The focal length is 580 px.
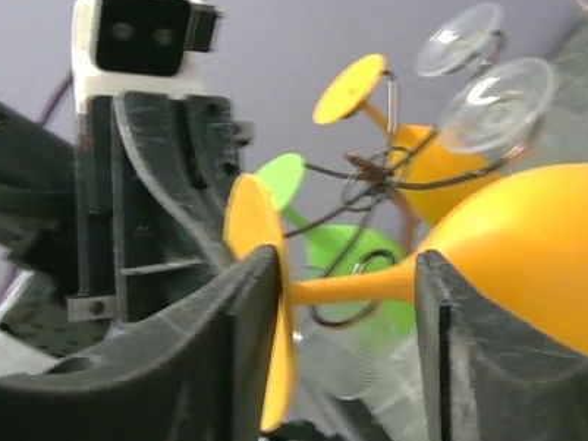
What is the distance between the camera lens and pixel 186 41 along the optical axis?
0.913ft

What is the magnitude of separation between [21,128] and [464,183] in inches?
12.99

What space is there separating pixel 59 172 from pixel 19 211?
2.8 cm

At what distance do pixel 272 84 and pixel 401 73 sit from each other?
195 mm

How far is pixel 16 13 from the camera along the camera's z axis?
0.656 metres

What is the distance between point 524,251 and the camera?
6.68 inches

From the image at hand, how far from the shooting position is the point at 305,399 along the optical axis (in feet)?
2.689

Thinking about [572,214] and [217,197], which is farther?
[217,197]

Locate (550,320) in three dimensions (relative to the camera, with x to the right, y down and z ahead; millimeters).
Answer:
(76, 30, 163)

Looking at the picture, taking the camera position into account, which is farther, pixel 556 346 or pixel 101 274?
pixel 101 274

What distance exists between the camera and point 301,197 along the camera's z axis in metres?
0.824

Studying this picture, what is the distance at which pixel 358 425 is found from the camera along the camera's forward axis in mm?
715

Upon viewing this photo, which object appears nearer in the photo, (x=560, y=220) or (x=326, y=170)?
(x=560, y=220)

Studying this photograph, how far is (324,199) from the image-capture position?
2.742 ft

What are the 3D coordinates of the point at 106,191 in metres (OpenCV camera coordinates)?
(-0.079, -0.013, 0.257)

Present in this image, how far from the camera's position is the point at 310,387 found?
827 mm

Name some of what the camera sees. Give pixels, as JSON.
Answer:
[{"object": "wire rack", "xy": [381, 176]}, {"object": "orange wine glass", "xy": [579, 245]}]
